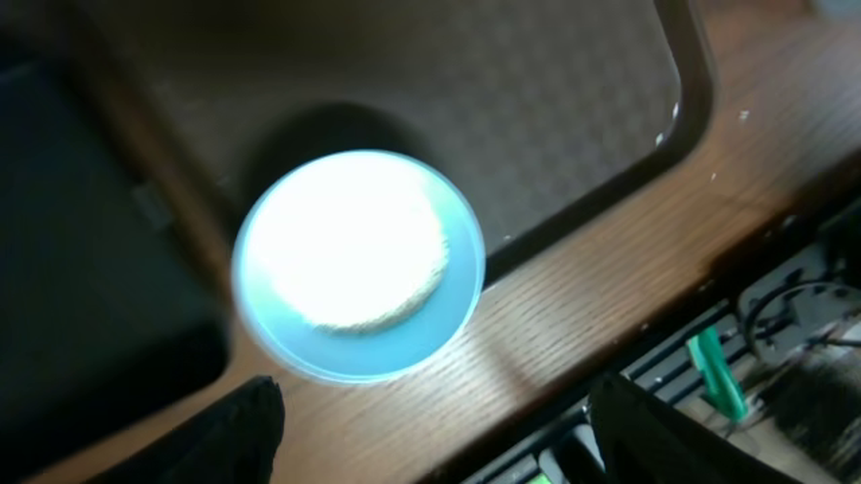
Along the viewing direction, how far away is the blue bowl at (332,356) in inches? 9.4 inches
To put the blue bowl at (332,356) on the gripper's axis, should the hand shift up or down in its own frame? down
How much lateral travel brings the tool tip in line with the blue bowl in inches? left by 2.2 inches
